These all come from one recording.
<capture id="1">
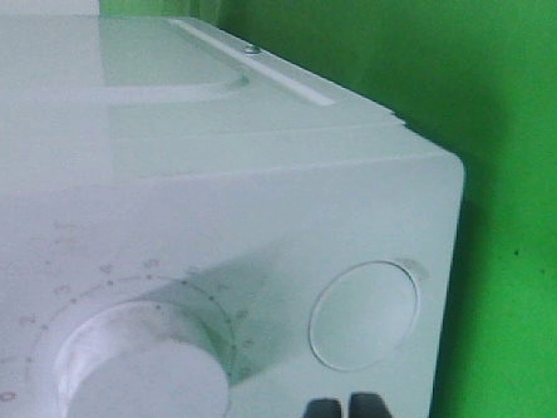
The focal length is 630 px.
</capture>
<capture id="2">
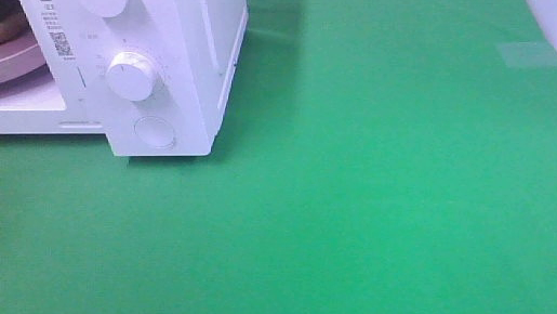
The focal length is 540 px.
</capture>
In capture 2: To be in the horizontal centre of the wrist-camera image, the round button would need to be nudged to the right.
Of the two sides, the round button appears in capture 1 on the right.
